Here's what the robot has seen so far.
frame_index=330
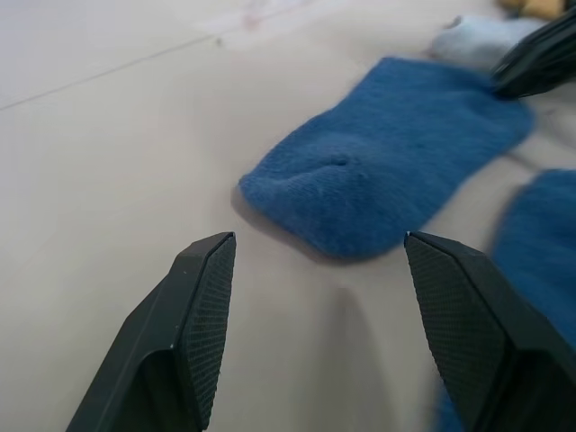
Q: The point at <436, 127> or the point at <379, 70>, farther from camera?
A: The point at <379, 70> is the farther one.
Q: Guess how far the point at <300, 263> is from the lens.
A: Estimated at 5.0 inches.
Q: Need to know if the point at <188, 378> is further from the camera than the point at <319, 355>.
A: No
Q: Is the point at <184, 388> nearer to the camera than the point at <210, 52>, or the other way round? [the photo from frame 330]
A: The point at <184, 388> is closest.
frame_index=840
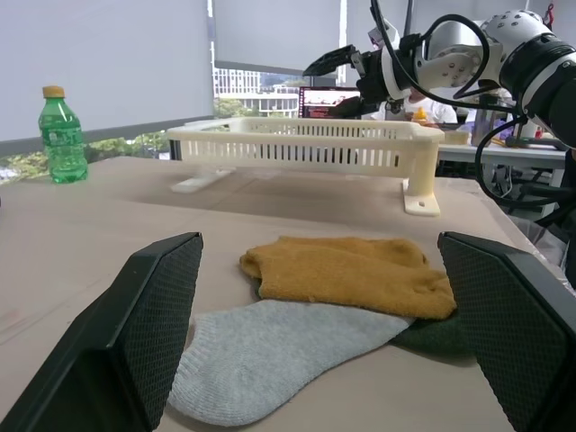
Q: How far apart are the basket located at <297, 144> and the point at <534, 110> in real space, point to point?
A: approx 9.8 inches
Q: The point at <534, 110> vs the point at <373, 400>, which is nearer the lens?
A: That would be the point at <373, 400>.
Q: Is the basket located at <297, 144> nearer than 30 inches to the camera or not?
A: Yes
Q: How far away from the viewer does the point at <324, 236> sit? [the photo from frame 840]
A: It's 15.5 inches away.
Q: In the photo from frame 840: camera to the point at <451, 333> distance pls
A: Approximately 8.7 inches.
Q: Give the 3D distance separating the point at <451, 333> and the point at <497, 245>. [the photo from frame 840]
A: 6.5 inches
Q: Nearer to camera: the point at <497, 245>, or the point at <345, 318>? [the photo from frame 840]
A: Closer: the point at <497, 245>
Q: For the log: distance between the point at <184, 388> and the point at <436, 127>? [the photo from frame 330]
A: Roughly 6.5 inches in a straight line.
